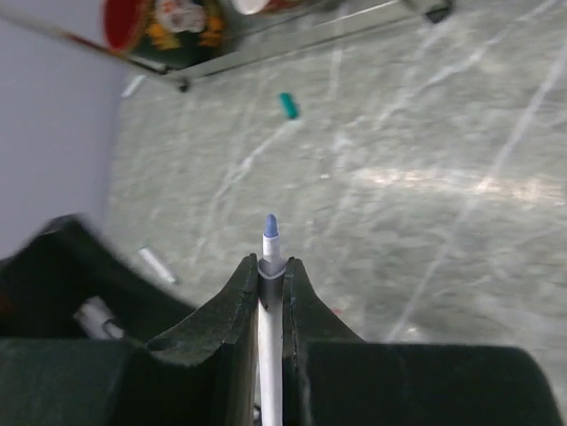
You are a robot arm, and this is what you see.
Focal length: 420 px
> Distance to the spot at 444,53 exceeds distance to the spot at 533,148 by how much in centimetres? Return JSON.
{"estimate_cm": 5.3}
> If I drew a straight line from the spot at 257,110 to the spot at 444,53, how long would it be in centimetres? Return JSON.
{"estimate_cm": 22.7}
> Tell me the distance from the camera to the spot at 425,324. Give it in centimetres. Return JSON.
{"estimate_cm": 32.4}
